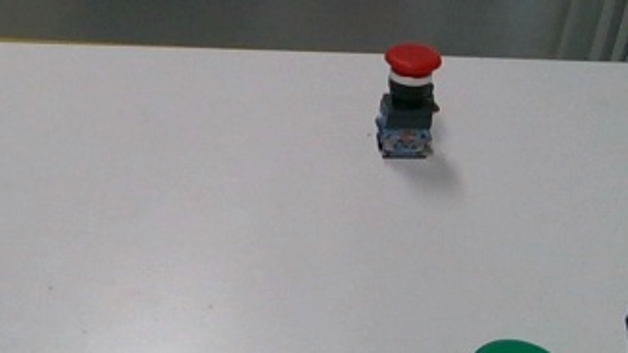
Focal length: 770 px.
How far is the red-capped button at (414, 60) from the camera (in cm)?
49.9
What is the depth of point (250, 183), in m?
0.51
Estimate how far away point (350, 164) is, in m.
0.53
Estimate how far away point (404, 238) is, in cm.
46.2
